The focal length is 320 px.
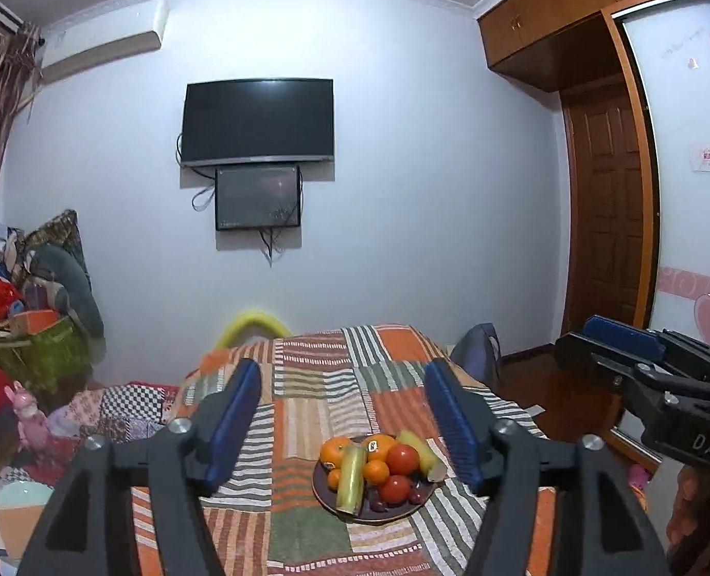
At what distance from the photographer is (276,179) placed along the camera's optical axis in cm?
134.3

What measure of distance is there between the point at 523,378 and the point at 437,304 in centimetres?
84.7

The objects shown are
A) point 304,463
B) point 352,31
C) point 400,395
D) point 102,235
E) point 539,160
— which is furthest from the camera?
point 539,160

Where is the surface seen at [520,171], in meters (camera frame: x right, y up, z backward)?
(1.103, 0.764, -1.784)

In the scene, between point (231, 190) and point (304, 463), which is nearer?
point (304, 463)

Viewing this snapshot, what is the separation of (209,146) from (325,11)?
1.048 metres

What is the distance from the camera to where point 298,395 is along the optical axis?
0.674 m

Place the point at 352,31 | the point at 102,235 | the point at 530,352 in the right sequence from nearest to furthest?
the point at 102,235 < the point at 352,31 < the point at 530,352

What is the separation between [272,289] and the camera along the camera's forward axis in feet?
4.964

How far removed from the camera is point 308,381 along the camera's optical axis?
2.364ft

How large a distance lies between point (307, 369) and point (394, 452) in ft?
1.283

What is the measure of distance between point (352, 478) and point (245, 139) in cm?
138.4

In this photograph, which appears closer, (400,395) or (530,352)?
(400,395)

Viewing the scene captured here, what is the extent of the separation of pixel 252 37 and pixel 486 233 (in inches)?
69.17

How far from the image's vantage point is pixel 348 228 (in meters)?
1.556

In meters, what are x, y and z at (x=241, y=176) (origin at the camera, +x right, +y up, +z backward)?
(-0.509, 0.503, -1.299)

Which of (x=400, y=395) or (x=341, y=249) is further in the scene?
(x=341, y=249)

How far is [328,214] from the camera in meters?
1.516

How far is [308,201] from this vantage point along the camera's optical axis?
1.477m

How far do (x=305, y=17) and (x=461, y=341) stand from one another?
2053 millimetres

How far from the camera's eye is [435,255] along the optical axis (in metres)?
1.715

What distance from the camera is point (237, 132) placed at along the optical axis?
4.108 feet

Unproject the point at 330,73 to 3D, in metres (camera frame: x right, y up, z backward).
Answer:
(-0.121, 1.114, -1.368)
